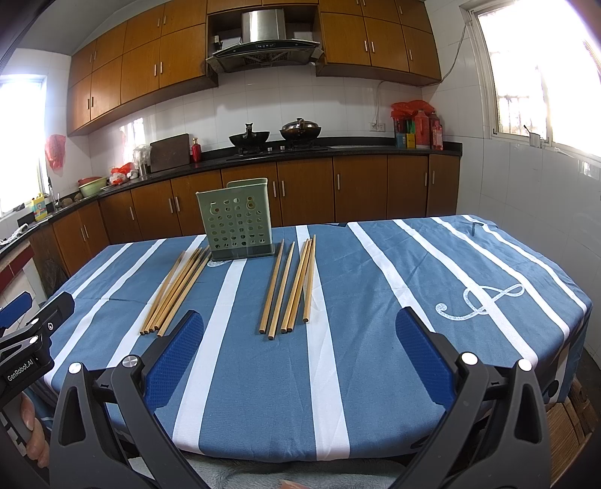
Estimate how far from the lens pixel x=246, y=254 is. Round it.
Estimated at 45cm.
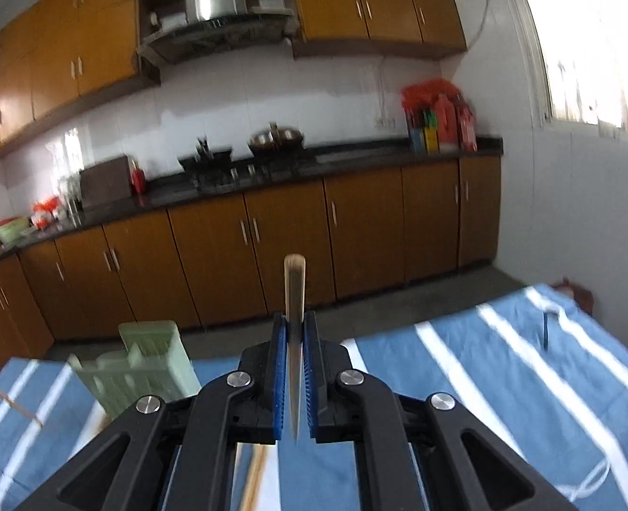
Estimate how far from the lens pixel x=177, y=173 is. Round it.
Estimated at 171cm.
